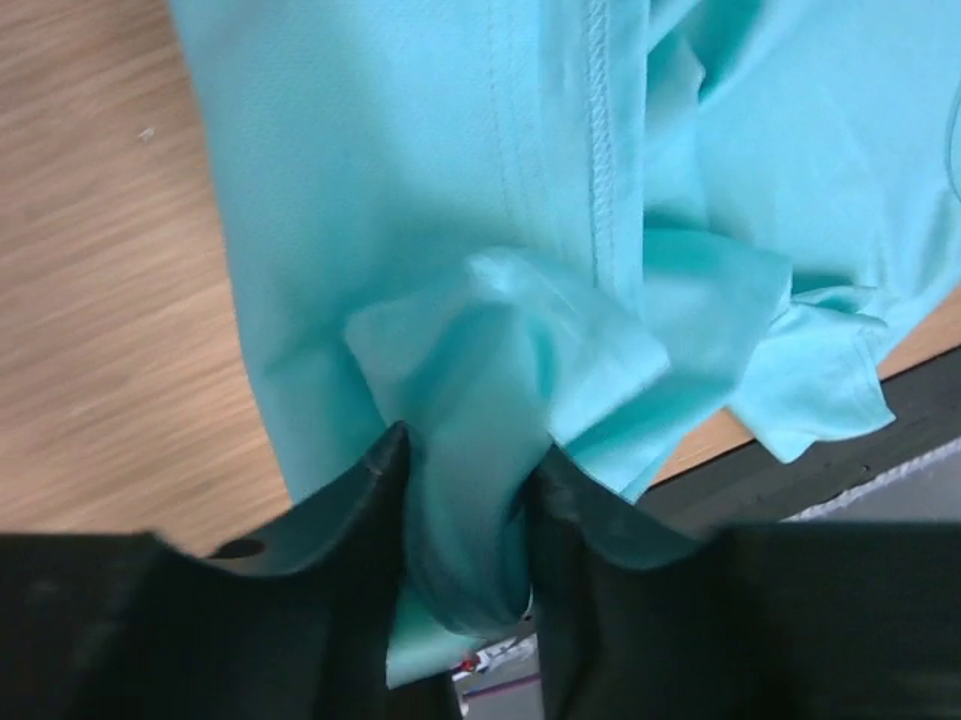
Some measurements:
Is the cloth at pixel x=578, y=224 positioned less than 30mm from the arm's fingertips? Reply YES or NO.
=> NO
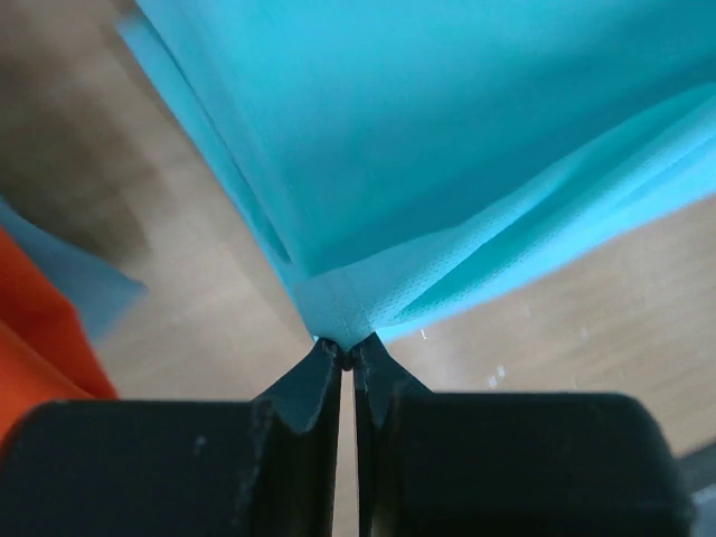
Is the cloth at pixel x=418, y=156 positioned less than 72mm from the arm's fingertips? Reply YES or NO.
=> NO
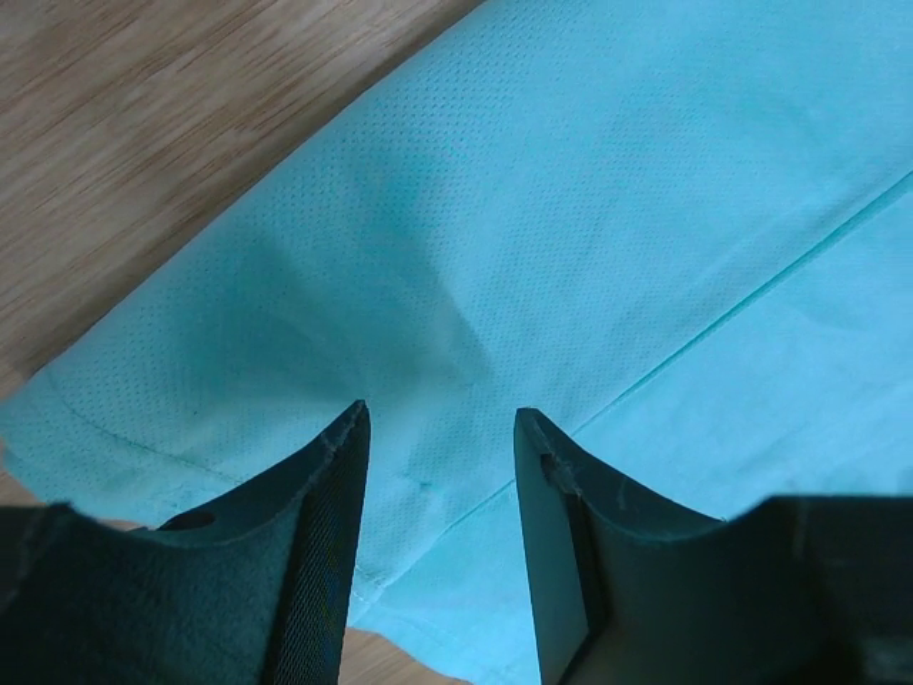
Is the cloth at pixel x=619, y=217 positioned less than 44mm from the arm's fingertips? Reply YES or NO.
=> NO
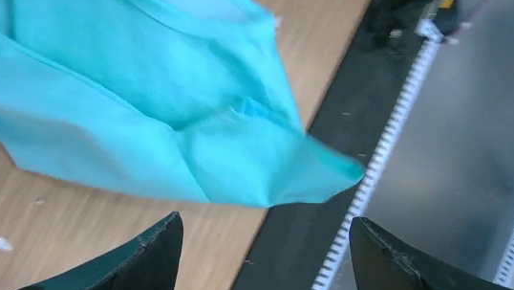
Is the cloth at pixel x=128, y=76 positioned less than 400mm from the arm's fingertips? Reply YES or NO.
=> YES
